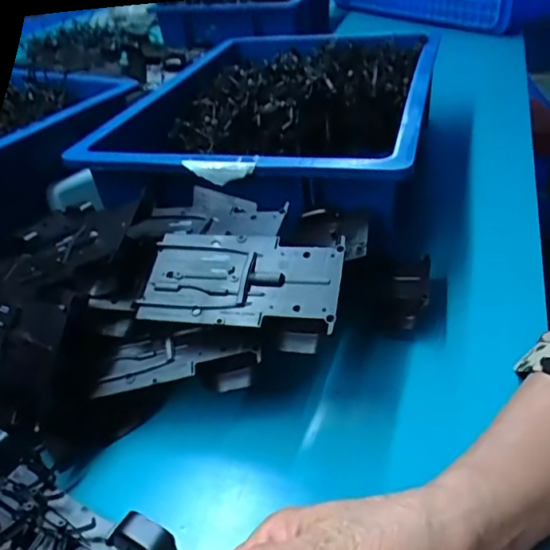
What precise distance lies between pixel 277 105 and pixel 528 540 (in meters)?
0.527

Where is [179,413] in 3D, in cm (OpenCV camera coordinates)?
(-6.6, 9.6, 37.8)

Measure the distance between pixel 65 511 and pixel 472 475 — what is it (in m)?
0.232

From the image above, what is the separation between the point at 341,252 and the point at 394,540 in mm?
181

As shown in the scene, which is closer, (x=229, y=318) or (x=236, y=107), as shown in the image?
(x=229, y=318)

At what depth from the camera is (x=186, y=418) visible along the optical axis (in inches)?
14.97

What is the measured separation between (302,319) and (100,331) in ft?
0.469

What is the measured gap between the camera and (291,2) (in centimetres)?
115.2

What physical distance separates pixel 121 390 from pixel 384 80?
51.6 centimetres

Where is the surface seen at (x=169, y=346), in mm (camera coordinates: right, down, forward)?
(-71, 48, 368)

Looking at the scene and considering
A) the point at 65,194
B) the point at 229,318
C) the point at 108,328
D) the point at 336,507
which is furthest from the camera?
the point at 65,194

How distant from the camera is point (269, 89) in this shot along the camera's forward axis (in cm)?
65.9

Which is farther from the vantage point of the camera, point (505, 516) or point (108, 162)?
point (108, 162)

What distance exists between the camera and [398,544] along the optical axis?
0.212m

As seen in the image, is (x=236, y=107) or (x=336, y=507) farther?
(x=236, y=107)

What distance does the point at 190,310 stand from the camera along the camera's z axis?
35.1 cm

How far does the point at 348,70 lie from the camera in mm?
663

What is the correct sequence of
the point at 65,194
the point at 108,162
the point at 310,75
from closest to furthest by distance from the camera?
the point at 108,162
the point at 65,194
the point at 310,75

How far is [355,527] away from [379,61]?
618 millimetres

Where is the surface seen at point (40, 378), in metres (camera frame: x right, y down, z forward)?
(-0.150, 0.066, 0.350)

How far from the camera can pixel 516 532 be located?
0.244 metres

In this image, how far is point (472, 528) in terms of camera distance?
22.6 centimetres

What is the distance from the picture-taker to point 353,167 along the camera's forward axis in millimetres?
425
